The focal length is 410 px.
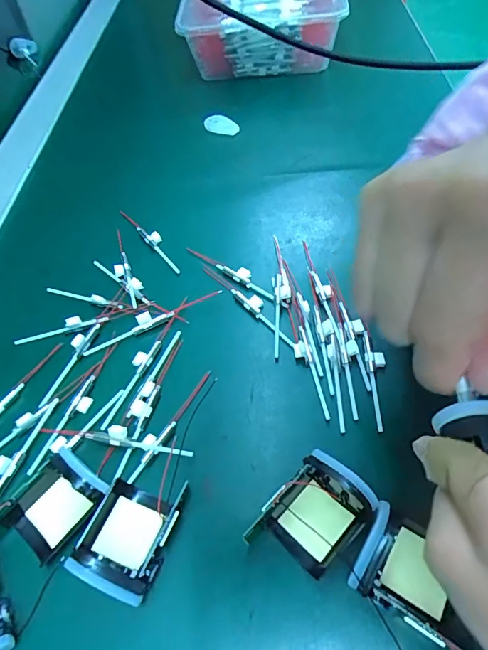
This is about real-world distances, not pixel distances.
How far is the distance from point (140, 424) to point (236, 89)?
1.236ft

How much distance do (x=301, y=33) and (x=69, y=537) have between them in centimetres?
45.7

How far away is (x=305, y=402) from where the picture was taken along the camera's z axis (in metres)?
0.228

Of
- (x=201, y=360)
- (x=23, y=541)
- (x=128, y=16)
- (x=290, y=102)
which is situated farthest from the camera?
(x=128, y=16)

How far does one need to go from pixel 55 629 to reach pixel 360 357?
0.194 m

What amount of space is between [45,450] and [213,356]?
0.340 feet

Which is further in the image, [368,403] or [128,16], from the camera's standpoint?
[128,16]

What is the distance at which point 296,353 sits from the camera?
0.240m

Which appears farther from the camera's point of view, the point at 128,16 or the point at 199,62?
the point at 128,16

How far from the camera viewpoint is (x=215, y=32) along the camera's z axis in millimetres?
403

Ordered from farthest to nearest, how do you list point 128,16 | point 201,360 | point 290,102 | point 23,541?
1. point 128,16
2. point 290,102
3. point 201,360
4. point 23,541

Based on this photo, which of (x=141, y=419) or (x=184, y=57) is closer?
(x=141, y=419)

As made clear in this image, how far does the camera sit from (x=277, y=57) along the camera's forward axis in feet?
1.403

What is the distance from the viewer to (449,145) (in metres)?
0.169

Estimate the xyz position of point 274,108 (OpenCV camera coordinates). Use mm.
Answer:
(31, -216, 414)

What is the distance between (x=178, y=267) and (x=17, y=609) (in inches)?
8.08

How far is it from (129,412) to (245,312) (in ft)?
0.301

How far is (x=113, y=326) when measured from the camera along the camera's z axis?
26.6 centimetres

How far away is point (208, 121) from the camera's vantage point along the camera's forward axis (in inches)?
15.35

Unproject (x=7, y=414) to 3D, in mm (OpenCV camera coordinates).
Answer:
(-136, 52, 239)

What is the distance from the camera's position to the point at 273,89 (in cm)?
43.9

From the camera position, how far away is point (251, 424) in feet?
0.732

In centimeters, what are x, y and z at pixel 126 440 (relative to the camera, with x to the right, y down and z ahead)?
(-6.1, 6.0, 21.6)
